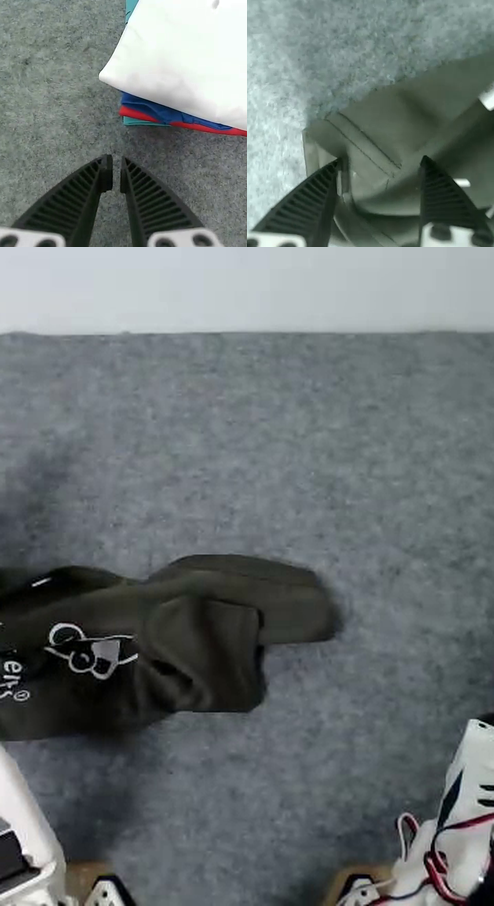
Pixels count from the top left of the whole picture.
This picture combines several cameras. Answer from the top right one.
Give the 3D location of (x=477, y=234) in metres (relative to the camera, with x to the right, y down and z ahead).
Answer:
(0.034, 0.035, 0.075)

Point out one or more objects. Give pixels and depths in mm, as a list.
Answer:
- olive shirt (414,123): 122 mm

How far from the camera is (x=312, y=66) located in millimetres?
121

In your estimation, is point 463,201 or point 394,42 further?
point 394,42

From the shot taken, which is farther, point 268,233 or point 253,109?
point 253,109

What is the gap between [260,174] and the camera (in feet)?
0.472

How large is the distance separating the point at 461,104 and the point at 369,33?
0.058 metres

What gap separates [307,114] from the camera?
0.131m

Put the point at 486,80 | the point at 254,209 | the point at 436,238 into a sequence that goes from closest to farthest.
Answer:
the point at 436,238 → the point at 486,80 → the point at 254,209

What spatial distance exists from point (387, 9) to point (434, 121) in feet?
0.195

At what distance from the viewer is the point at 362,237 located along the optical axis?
13.7 centimetres

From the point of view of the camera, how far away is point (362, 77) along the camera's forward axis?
0.124 m

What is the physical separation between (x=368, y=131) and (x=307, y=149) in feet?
0.127

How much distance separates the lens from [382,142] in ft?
0.405

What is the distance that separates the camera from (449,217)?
0.278 feet

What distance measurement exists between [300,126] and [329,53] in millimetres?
45

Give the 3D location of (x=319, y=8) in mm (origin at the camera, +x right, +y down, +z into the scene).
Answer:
(-24, -55, 111)

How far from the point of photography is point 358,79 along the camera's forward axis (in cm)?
12.4
